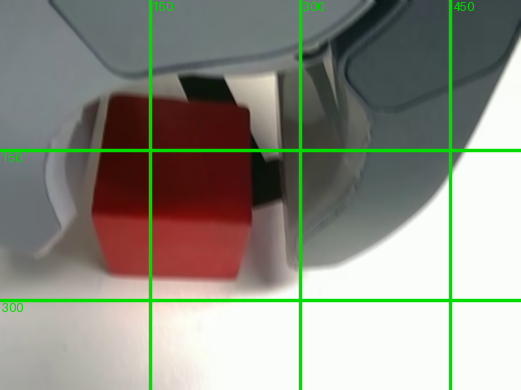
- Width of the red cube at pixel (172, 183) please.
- Around 40mm.
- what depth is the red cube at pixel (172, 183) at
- Around 122mm.
